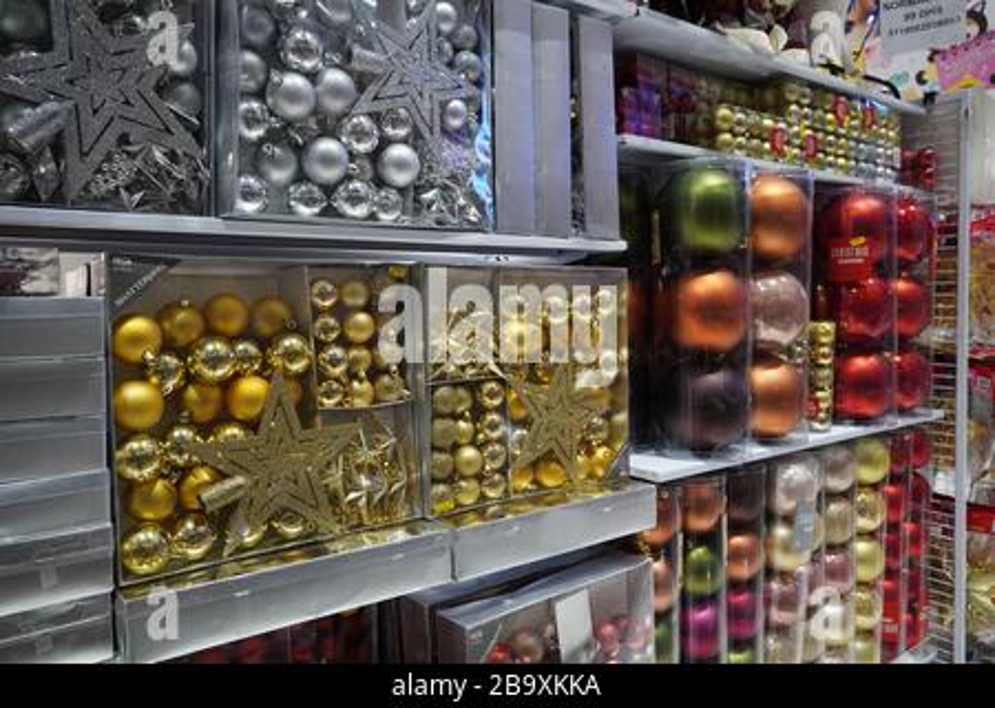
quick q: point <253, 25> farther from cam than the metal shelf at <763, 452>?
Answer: no
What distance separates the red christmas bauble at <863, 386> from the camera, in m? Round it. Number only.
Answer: 2.18
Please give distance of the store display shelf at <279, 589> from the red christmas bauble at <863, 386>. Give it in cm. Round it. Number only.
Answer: 138
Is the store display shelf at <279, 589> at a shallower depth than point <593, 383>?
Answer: yes
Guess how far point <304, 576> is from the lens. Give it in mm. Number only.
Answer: 1374
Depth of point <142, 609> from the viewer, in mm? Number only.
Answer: 1266
